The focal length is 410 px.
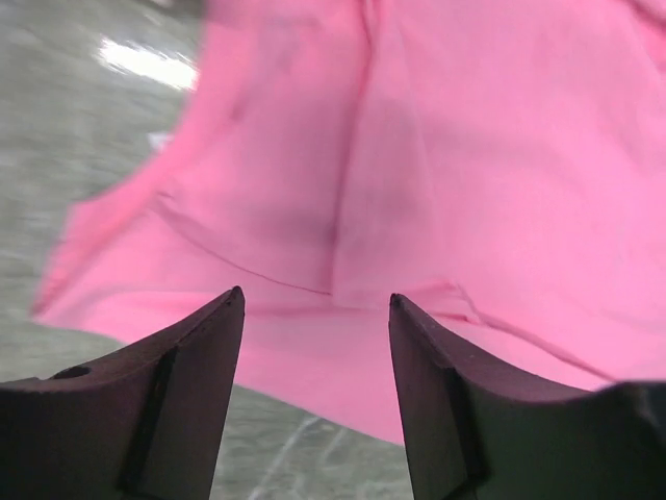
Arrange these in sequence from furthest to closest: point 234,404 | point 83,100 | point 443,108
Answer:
1. point 234,404
2. point 443,108
3. point 83,100

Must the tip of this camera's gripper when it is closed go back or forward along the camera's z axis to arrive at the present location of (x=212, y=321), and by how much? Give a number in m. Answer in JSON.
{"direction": "back", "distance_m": 0.036}

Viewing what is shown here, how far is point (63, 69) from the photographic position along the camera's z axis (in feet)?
0.620

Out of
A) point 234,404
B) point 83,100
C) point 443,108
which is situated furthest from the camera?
point 234,404

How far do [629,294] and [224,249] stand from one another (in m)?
0.296

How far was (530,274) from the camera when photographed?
11.01 inches

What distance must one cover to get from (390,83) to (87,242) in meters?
0.184

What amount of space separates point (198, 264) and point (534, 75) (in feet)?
0.731

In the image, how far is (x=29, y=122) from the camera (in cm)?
19.3

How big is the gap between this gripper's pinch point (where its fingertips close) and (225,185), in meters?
0.103

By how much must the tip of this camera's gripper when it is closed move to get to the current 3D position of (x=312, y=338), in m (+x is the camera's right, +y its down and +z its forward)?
(-0.006, 0.037, 0.113)

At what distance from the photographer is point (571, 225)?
0.274 metres

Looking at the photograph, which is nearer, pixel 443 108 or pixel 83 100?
pixel 83 100

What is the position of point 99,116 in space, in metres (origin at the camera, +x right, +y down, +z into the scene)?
(-0.114, -0.067, 0.198)

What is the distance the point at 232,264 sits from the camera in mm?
236

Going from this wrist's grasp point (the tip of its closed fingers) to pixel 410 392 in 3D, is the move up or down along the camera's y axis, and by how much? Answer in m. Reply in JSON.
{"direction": "down", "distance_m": 0.020}

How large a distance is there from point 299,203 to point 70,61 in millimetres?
128

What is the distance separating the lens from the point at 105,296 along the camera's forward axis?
0.227 meters

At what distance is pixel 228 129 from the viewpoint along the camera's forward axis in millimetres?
212

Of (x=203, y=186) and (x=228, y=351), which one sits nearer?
(x=228, y=351)

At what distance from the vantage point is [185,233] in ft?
0.738

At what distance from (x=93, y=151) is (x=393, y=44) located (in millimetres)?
164

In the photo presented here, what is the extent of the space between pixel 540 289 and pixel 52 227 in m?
0.305

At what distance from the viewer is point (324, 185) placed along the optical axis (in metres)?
0.231

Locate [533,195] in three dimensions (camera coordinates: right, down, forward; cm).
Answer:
(13.0, -3.7, 26.0)

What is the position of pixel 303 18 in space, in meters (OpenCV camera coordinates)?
(-0.014, -0.117, 0.202)

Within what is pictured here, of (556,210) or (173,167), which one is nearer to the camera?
(173,167)
